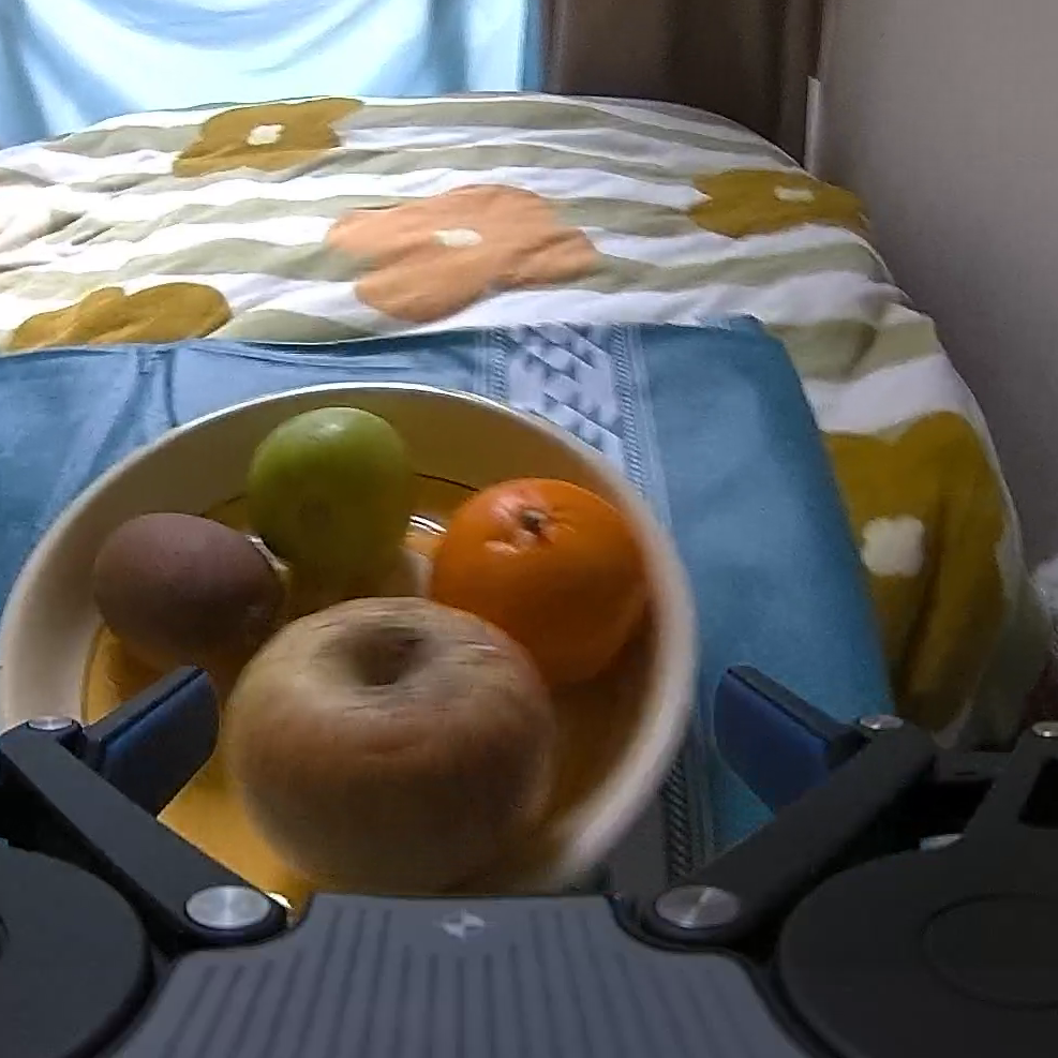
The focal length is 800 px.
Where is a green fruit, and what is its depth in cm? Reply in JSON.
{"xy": [332, 478], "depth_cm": 23.2}
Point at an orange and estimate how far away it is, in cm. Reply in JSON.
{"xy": [547, 560], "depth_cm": 20.0}
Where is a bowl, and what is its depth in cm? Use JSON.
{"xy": [59, 661], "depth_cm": 21.9}
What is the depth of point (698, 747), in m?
0.210
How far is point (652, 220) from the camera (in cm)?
85.9
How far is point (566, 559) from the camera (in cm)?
20.0
